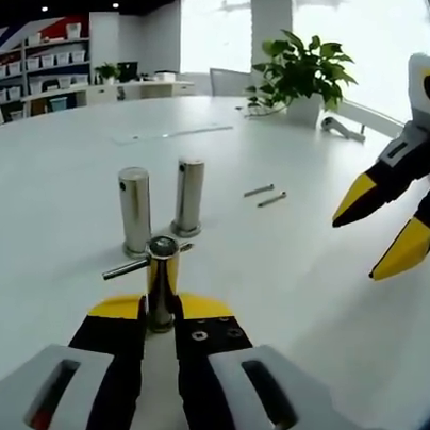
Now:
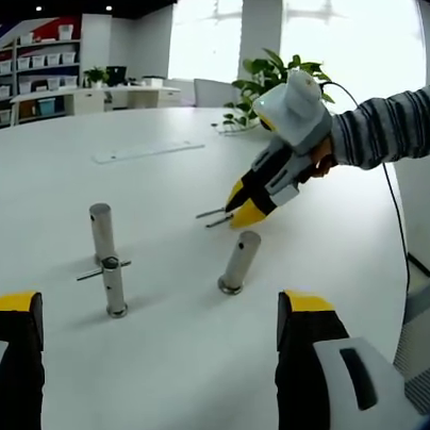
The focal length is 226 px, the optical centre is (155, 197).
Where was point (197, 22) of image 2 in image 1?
[206, 15]
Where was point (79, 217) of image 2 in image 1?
[102, 198]
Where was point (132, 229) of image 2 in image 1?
[169, 210]
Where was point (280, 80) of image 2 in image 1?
[302, 61]
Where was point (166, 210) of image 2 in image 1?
[207, 188]
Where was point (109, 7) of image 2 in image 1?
[115, 5]
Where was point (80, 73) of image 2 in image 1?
[91, 71]
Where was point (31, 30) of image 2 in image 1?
[38, 30]
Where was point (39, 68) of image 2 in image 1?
[49, 68]
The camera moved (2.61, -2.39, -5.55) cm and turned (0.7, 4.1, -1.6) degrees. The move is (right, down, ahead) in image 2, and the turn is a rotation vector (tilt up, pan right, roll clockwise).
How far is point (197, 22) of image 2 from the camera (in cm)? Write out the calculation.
In image 1: (206, 15)
Lens distortion: too large to triangulate
Estimated depth ≈ 294.9 cm
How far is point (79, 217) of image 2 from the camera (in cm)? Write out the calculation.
In image 1: (102, 198)
Lens distortion: small
Corrected for the turn = (102, 198) rotated by (-0.7, -4.1, 1.6) degrees = (85, 199)
Parallax in y = 199 - 217 = -18 px
Pixels from centre = 199 - 197 = 2 px
Depth = (focal length × move down - pixels from centre × move ahead) / parallax = (226 × (-2.39) - 2 × (-5.55)) / (-18) = (-540.14 - (-11.1)) / (-18) = -529.04 / (-18) = 29.4 cm
